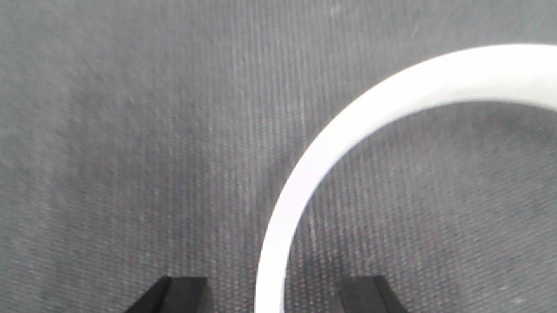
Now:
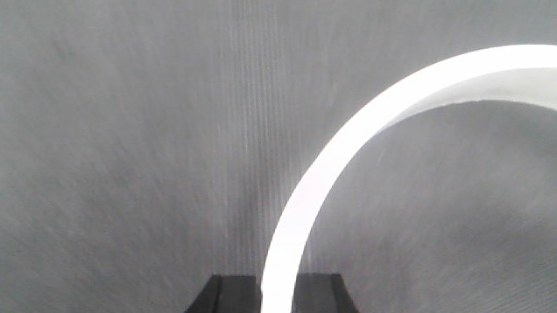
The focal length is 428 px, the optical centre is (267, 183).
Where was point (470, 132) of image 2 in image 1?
[513, 28]
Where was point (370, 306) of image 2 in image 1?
[383, 240]
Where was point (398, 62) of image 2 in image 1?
out of view
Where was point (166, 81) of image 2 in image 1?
out of view
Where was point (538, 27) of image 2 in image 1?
out of view
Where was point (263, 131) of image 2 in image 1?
[252, 28]
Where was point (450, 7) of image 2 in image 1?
out of view
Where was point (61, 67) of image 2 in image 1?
out of view
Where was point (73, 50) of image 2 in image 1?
out of view
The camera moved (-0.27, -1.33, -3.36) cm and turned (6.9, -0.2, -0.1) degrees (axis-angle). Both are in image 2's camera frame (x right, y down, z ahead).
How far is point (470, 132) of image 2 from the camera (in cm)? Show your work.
In image 1: (513, 28)
Lens distortion: small
With the camera's turn undone = (513, 28) rotated by (-6.9, 0.2, 0.1) degrees = (507, 84)
Disparity in y = 84 - 132 = -48 px
Pixels from centre = 84 - 183 = -99 px
Depth = (focal length * move down - pixels from centre * move ahead) / disparity = (428 * (-1.33) - (-99) * (-3.36)) / (-48) = (-569.24 - 332.64) / (-48) = -901.88 / (-48) = 18.8 cm
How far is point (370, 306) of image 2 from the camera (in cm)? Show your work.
In image 1: (383, 240)
Lens distortion: small
With the camera's turn undone = (383, 240) rotated by (-6.9, 0.2, 0.1) degrees = (387, 294)
Disparity in x = 387 - 370 = 17 px
Pixels from centre = 387 - 267 = 120 px
Depth = (focal length * move right - pixels from centre * move ahead) / disparity = (428 * (-0.27) - 120 * (-3.36)) / 17 = (-115.56 - (-403.2)) / 17 = 287.64 / 17 = 16.9 cm
